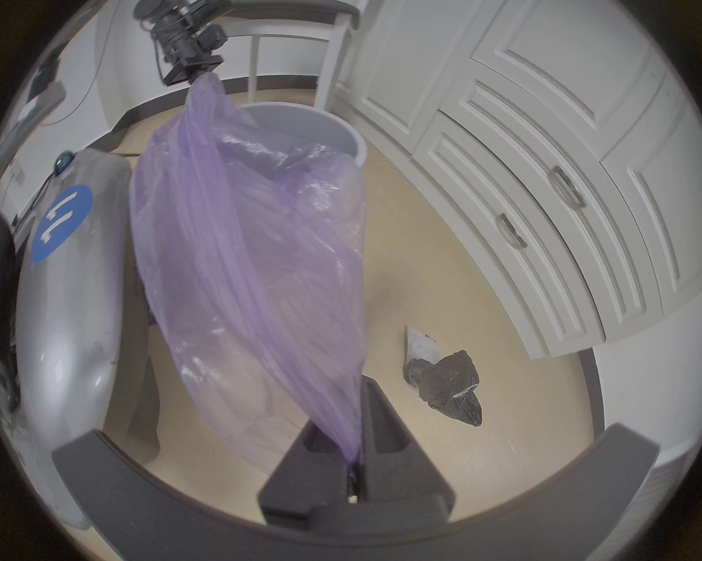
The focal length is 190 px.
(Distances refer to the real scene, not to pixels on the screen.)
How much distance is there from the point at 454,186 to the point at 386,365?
0.528 meters

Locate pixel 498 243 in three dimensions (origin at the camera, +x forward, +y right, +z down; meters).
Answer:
(0.441, 0.414, -0.107)

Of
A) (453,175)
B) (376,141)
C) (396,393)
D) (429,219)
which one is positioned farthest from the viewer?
(376,141)

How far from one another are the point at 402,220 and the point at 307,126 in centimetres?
35.7

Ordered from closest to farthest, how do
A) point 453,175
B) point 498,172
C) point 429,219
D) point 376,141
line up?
point 498,172 → point 453,175 → point 429,219 → point 376,141

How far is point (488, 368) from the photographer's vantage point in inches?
15.75

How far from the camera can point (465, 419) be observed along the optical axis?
17.3cm

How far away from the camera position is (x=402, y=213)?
532 mm

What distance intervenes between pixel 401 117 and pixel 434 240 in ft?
1.461

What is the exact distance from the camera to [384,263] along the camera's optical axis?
0.434 metres

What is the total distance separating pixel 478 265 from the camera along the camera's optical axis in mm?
528

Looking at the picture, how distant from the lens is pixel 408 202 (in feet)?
1.863

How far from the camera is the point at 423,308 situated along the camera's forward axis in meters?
0.414

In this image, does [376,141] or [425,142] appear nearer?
[425,142]

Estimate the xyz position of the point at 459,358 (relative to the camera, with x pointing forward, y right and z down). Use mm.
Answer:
(228, 149, 105)

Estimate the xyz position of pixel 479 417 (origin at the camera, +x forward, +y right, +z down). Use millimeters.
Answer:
(173, 158, 167)

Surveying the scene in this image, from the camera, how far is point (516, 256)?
0.408 meters

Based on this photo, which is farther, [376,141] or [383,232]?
[376,141]

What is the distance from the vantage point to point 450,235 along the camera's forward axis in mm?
560

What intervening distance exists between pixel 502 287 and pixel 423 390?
1.457 ft

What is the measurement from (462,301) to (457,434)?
1.065ft

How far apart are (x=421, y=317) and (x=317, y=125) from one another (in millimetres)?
415

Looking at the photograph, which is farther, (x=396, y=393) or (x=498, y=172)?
(x=498, y=172)
